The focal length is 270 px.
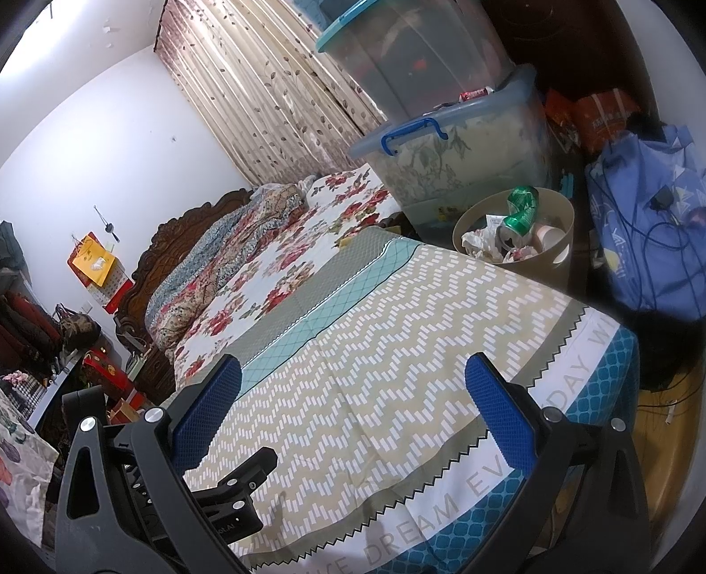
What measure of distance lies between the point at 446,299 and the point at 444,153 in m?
0.344

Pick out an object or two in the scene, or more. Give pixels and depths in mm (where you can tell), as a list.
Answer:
- crushed green can (522, 207)
- beige round trash bin (558, 207): 349 mm
- paper cup (549, 236): 315 mm

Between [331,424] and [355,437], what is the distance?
0.040m

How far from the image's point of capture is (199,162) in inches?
83.17

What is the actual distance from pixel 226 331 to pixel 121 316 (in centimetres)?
171.9

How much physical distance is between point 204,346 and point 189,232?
5.283ft

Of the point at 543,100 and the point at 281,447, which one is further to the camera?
the point at 543,100

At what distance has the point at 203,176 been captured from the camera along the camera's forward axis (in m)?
2.161

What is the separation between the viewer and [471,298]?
1.001 ft

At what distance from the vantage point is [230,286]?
1389 millimetres

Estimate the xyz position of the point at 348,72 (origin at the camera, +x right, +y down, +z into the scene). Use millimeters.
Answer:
(-11, -516, 513)

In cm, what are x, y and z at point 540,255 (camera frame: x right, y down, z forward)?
(24.6, -4.0, 29.7)

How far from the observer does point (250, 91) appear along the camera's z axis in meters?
1.458

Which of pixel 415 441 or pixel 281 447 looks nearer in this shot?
pixel 415 441

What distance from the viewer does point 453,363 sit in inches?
9.94

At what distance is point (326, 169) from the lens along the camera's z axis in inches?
69.03

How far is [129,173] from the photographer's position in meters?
1.679

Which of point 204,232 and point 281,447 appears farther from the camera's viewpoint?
point 204,232
